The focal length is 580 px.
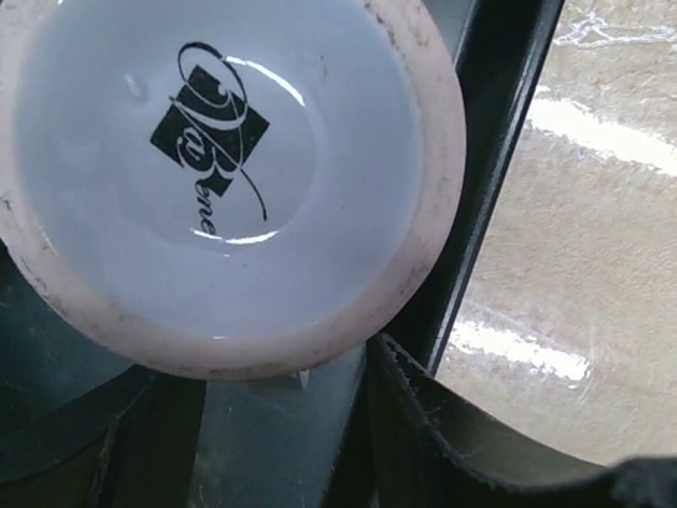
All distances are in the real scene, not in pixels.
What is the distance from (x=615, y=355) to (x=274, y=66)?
0.524 feet

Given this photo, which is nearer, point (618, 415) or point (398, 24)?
point (398, 24)

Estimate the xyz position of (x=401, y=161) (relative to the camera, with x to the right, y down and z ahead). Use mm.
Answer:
(8, -12, 78)

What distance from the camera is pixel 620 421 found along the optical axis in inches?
7.68

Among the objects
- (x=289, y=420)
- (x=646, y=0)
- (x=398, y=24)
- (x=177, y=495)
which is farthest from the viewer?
(x=289, y=420)

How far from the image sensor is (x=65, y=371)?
7.42 inches

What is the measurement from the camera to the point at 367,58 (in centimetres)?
7.3

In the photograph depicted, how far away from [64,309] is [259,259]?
29 millimetres

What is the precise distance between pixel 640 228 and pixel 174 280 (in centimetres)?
15.1

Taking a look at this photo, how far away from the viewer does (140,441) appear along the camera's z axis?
9.0cm

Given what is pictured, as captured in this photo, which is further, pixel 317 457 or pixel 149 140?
pixel 317 457

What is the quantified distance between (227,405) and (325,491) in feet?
0.149

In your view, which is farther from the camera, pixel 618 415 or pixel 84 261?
pixel 618 415

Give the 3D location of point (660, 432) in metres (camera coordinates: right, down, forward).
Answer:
(0.108, 0.060, 0.196)

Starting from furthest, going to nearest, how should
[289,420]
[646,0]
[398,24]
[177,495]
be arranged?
[289,420], [646,0], [177,495], [398,24]

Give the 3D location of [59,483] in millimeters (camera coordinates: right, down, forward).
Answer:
(-31, 25, 62)

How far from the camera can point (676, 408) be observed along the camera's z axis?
0.194 metres

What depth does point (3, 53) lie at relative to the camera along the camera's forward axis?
0.071 metres

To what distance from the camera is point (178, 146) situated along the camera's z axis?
3.18 inches

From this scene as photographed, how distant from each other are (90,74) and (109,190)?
16 mm

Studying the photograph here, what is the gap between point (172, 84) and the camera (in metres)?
0.077

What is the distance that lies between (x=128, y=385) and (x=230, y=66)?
60mm

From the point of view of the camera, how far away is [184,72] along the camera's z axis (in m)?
0.077
